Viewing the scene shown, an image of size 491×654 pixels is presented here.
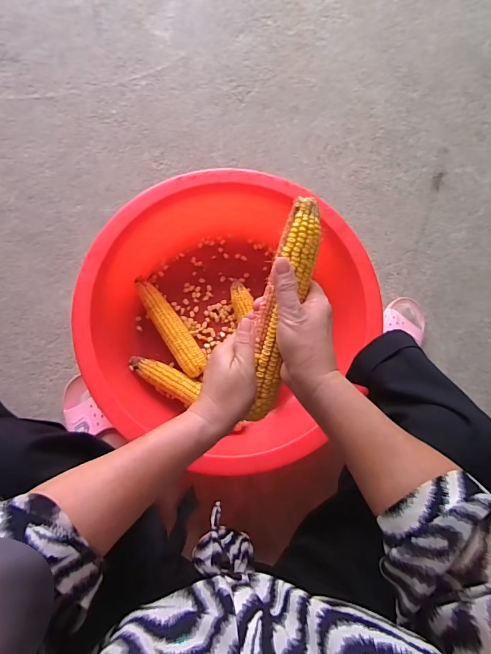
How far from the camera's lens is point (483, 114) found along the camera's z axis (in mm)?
896

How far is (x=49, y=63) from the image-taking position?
2.835ft

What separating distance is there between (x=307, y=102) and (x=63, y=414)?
85.5 centimetres

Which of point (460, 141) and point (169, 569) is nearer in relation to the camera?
point (169, 569)

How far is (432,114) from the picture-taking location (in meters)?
0.90

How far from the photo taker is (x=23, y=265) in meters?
0.79

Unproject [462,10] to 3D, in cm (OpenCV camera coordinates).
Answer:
(52.1, -76.0, 91.1)

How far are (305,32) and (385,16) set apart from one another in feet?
0.66

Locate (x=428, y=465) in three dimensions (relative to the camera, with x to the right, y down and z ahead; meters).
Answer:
(0.150, 0.114, 0.313)

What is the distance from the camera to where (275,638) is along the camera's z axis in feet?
0.81

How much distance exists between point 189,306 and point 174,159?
0.34 meters

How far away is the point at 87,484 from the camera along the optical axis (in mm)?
310

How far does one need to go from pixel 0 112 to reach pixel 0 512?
0.90m

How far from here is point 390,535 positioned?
1.016ft

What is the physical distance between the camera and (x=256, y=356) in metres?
0.39

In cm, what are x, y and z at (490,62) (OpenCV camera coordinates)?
(59.1, -63.8, 91.6)

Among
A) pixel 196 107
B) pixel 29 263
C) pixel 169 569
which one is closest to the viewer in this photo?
pixel 169 569

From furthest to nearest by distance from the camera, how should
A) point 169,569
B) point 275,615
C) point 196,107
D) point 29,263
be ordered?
point 196,107 > point 29,263 > point 169,569 > point 275,615

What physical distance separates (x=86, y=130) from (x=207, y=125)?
0.880 feet

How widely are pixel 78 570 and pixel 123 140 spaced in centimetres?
83.1

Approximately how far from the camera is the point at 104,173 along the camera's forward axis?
2.721 feet

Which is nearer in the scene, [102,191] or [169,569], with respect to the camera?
[169,569]

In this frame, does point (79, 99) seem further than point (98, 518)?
Yes
